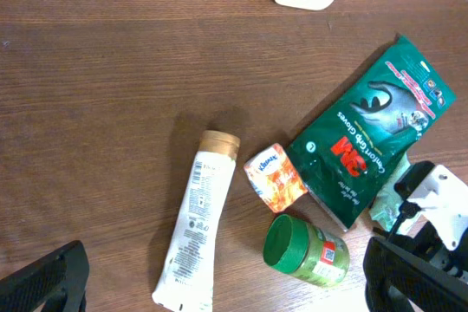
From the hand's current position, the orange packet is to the right.
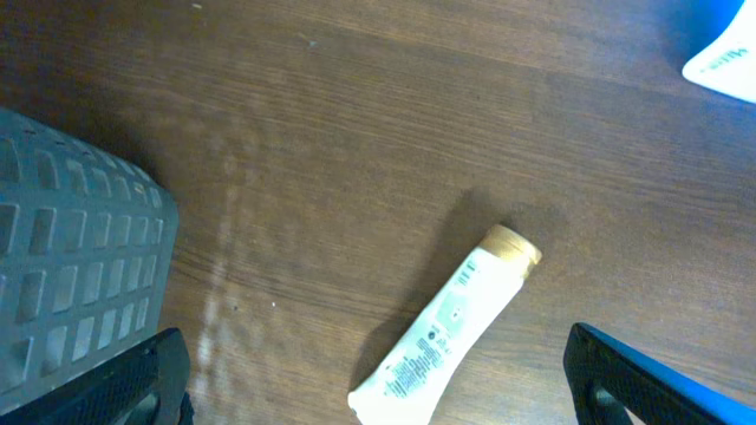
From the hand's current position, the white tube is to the right.
